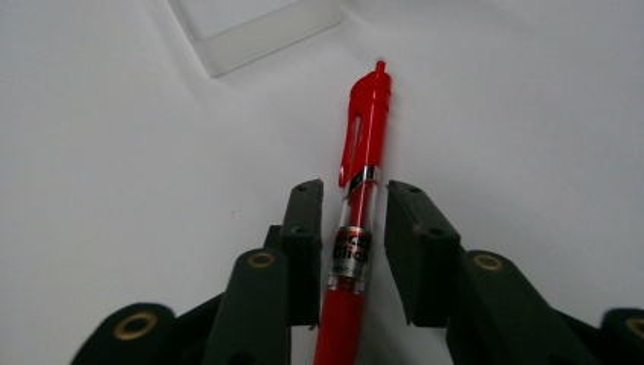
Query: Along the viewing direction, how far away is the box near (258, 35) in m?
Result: I'd say 0.145 m.
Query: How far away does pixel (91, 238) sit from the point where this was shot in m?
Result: I'd say 0.119 m.
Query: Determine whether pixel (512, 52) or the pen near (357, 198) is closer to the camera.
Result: Should be the pen near (357, 198).
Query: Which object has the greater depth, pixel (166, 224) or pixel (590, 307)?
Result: Pixel (166, 224) is deeper.
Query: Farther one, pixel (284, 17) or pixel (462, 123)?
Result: Pixel (284, 17) is deeper.
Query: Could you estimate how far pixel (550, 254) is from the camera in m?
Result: Estimated at 0.106 m.
